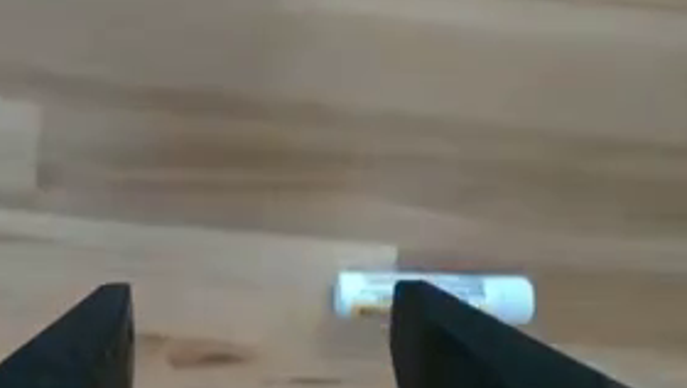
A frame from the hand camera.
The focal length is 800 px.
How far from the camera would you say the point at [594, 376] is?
roughly 8.1cm
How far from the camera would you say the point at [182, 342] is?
roughly 31.3cm
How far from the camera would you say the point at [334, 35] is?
roughly 30.9cm
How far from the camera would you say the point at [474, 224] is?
roughly 32.7cm
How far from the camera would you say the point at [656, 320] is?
roughly 34.3cm
